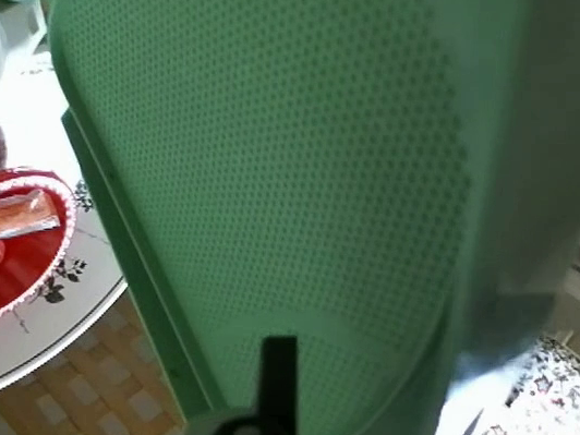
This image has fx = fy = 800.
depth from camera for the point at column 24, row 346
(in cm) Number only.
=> 72.0
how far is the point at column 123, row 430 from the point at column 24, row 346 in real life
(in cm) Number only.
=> 35.3
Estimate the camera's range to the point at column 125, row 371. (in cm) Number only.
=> 109.4
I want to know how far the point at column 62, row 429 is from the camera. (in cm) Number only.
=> 100.7
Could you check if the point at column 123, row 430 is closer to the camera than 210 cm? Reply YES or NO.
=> YES
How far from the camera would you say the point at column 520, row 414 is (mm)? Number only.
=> 1859
